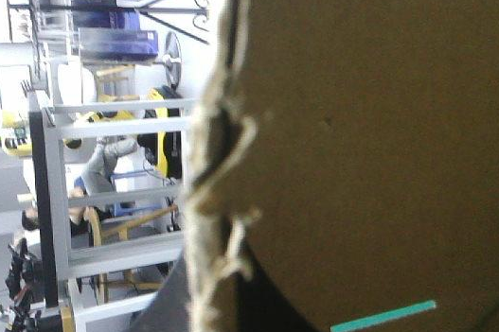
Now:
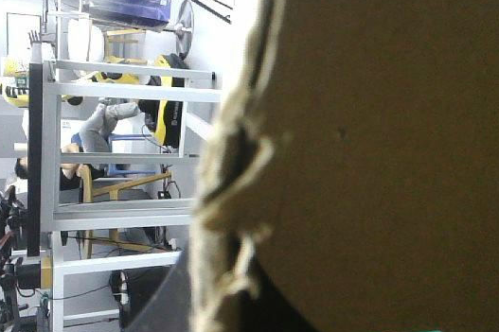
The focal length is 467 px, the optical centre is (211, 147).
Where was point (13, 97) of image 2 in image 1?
[14, 148]
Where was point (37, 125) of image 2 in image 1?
[42, 172]
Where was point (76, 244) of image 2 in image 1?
[91, 290]
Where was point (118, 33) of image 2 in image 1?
[108, 72]
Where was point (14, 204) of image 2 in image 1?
[27, 257]
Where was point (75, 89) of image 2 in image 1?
[73, 132]
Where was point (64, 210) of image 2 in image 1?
[78, 256]
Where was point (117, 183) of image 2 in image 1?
[125, 222]
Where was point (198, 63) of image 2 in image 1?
[190, 92]
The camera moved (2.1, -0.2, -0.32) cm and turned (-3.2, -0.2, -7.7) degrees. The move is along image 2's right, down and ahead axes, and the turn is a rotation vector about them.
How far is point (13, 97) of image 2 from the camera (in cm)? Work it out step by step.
Same point in image 1: (14, 148)
Lens distortion: small
Corrected for the turn = (14, 148) rotated by (3.2, 0.2, 7.7) degrees = (19, 96)
Parallax in x = 19 − 13 = 6 px, too small to triangulate
Depth ≈ 263.6 cm
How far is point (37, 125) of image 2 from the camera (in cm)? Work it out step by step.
Same point in image 1: (42, 172)
Lens distortion: small
Corrected for the turn = (42, 172) rotated by (3.2, 0.2, 7.7) degrees = (44, 123)
Parallax in x = 44 − 37 = 7 px, too small to triangulate
Depth ≈ 162.6 cm
